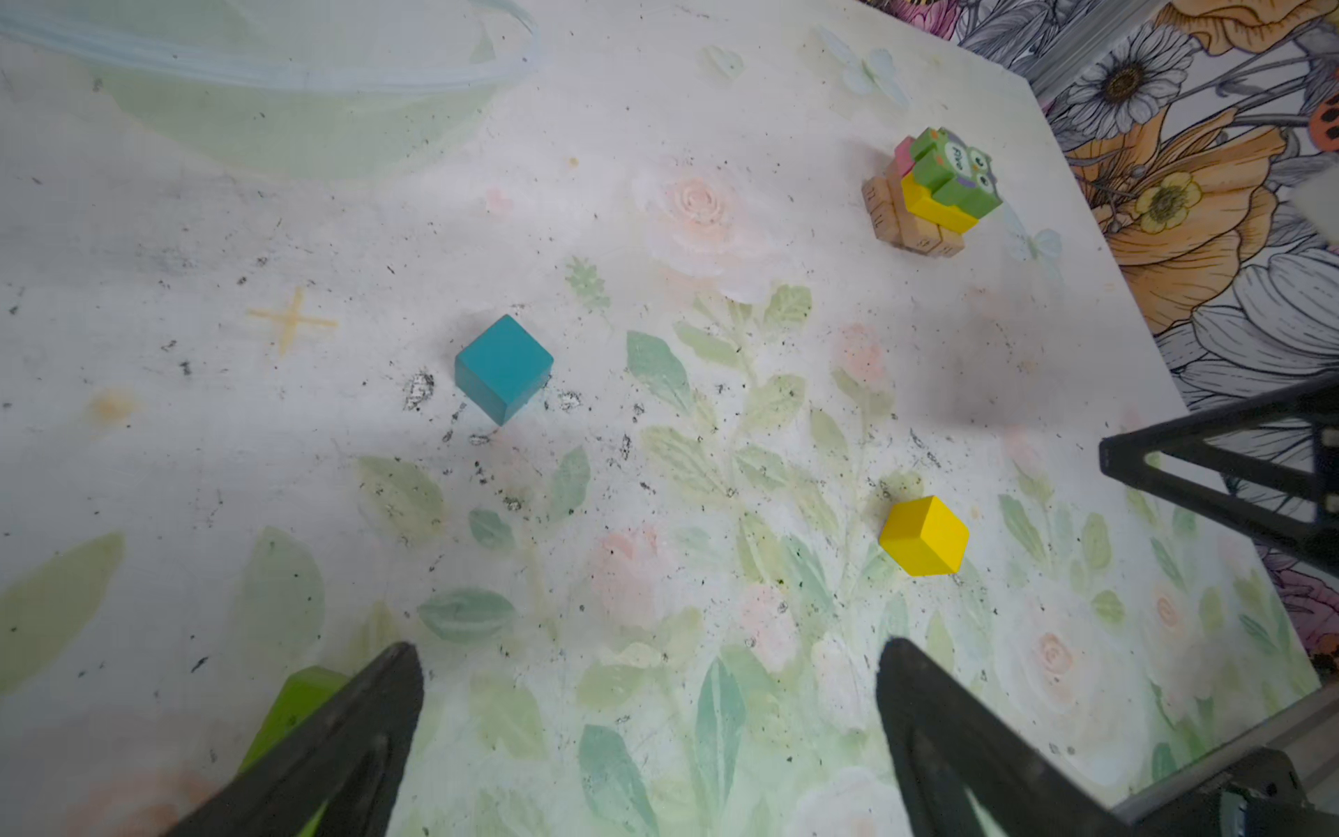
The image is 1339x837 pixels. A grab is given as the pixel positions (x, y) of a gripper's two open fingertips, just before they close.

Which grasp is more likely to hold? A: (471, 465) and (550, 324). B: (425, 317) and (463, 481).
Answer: A

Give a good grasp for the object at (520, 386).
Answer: [[461, 341], [545, 419]]

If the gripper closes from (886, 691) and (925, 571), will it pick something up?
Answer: No

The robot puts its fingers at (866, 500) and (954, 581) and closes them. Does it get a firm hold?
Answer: Yes

